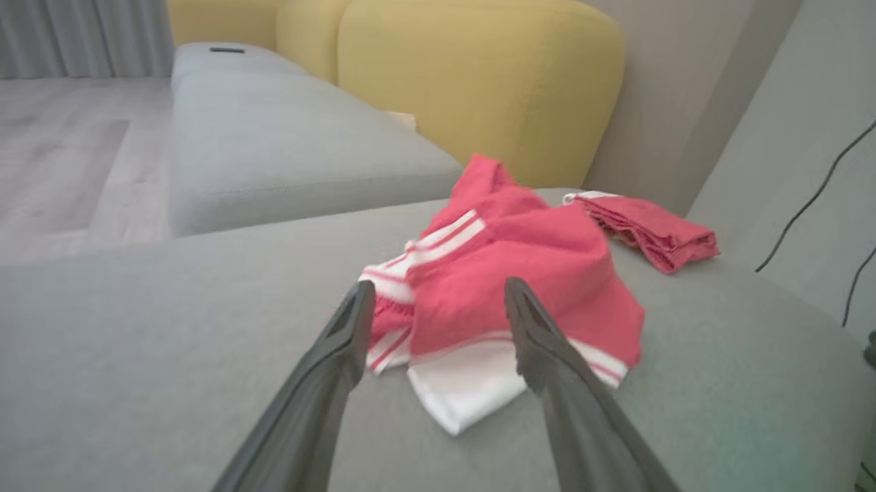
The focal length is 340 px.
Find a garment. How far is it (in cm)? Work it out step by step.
Pixel: (497, 238)
Edges: (420, 399), (592, 222)
Apparent span = √((592 - 420)² + (399 - 222)²) = 247 px
Physical span ≈ 15.8 cm
Depth = focal length × physical span / apparent span = 340 × 15.8 / 247 = 21.7 cm
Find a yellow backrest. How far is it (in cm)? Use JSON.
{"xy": [500, 69], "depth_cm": 67.3}
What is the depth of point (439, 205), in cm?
47.3
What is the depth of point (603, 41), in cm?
64.9
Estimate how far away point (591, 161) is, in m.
0.856
